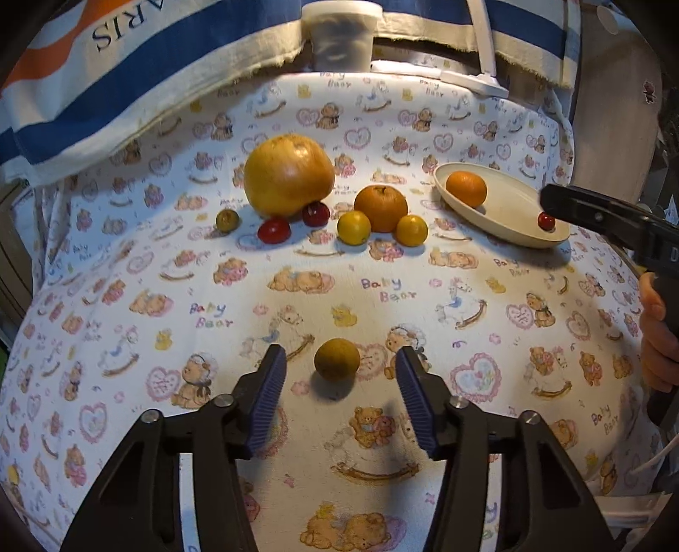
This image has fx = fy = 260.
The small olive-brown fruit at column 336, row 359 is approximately 2.3 cm in width.
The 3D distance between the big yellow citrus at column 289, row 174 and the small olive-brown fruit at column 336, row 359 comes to 14.7 cm.
